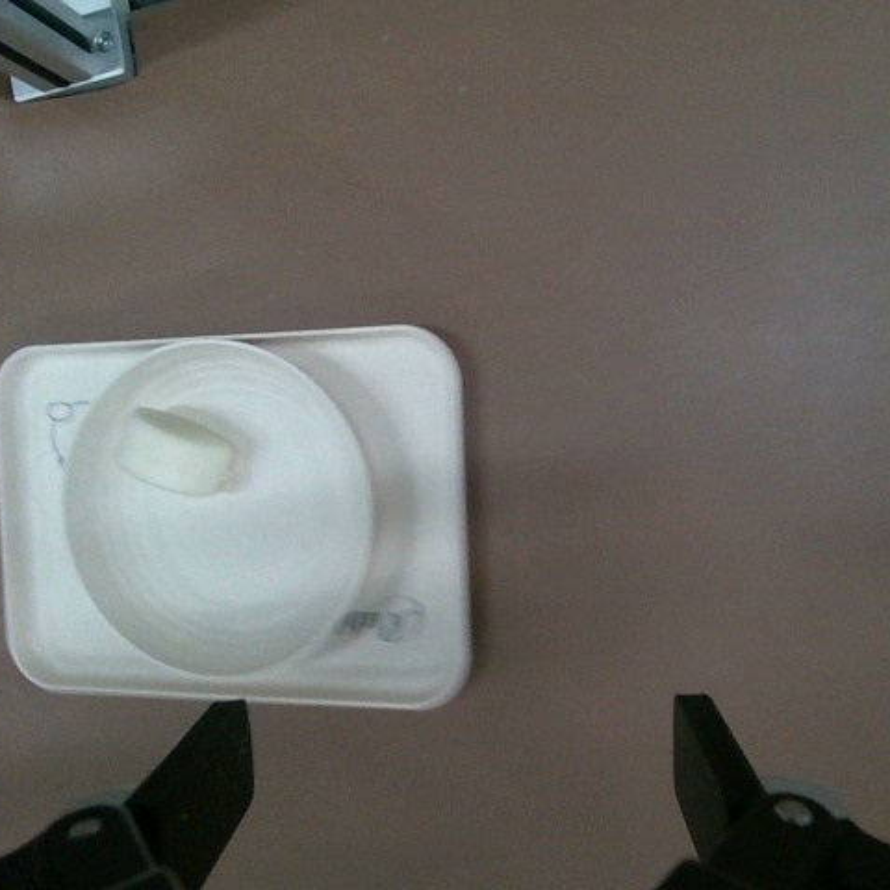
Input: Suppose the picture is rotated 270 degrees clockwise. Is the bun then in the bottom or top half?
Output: bottom
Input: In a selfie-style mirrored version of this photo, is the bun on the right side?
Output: yes
